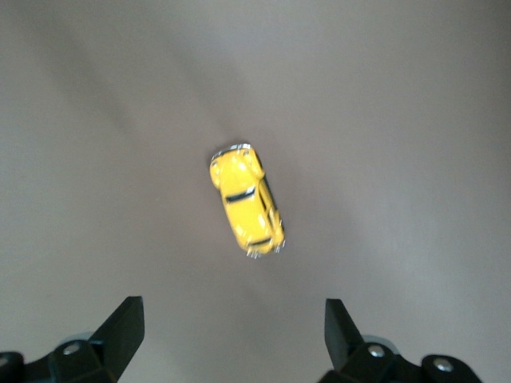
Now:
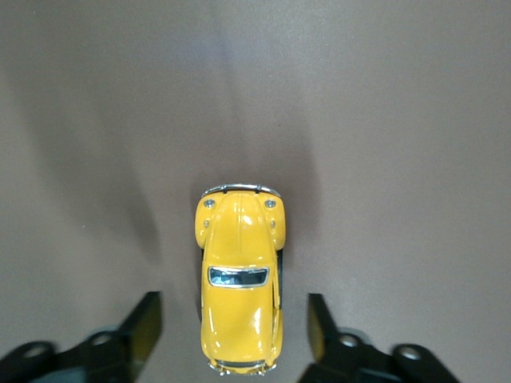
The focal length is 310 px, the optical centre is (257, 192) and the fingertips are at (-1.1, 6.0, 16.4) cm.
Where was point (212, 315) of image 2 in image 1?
[237, 224]
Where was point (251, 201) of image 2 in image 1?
[236, 155]
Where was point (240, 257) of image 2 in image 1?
[239, 187]
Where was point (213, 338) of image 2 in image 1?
[244, 238]
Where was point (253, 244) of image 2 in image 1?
[243, 178]
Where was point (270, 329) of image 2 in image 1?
[268, 221]
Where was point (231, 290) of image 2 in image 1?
[239, 205]
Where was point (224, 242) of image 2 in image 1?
[228, 181]
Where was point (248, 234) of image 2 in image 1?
[239, 173]
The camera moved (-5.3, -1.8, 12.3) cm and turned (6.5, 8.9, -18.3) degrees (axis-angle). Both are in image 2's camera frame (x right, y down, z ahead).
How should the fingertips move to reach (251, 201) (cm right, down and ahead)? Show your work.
In image 1: (236, 155)
Lens distortion: small
With the camera's turn undone = (236, 155) rotated by (-6.5, -8.9, 18.3) degrees = (195, 177)
Parallax in x = 195 − 251 = -56 px
Pixels from centre = 195 − 257 = -62 px
Depth = (focal length × move right − pixels from centre × move ahead) ÷ parallax = (310 × (-5.3) − (-62) × 12.3) ÷ (-56) = (-1643 − (-762.6)) ÷ (-56) = -880.4 ÷ (-56) = 15.7 cm
Right of the camera = (x − centre x) × depth ÷ focal length = (251 − 257) × 15.7 ÷ 310 = -0.3 cm
Down from the camera = (y − centre y) × depth ÷ focal length = (201 − 192) × 15.7 ÷ 310 = 0.5 cm
Offset = (right, down, depth) − fingertips = (-0.3, 0.5, 15.7) − (-1.1, 6.0, 16.4) = (0.8, -5.5, -0.7) cm
Between the fingers? no
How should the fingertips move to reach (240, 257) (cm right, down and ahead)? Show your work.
In image 1: (239, 187)
Lens distortion: small
With the camera's turn undone = (239, 187) rotated by (-6.5, -8.9, 18.3) degrees = (187, 209)
Parallax in x = 187 − 240 = -53 px
Pixels from centre = 187 − 257 = -70 px
Depth = (focal length × move right − pixels from centre × move ahead) ÷ parallax = (310 × (-5.3) − (-70) × 12.3) ÷ (-53) = (-1643 − (-861)) ÷ (-53) = -782 ÷ (-53) = 14.8 cm
Right of the camera = (x − centre x) × depth ÷ focal length = (240 − 257) × 14.8 ÷ 310 = -0.8 cm
Down from the camera = (y − centre y) × depth ÷ focal length = (257 − 192) × 14.8 ÷ 310 = 3.1 cm
Offset = (right, down, depth) − fingertips = (-0.8, 3.1, 14.8) − (-1.1, 6.0, 16.4) = (0.3, -2.9, -1.6) cm
Between the fingers? no
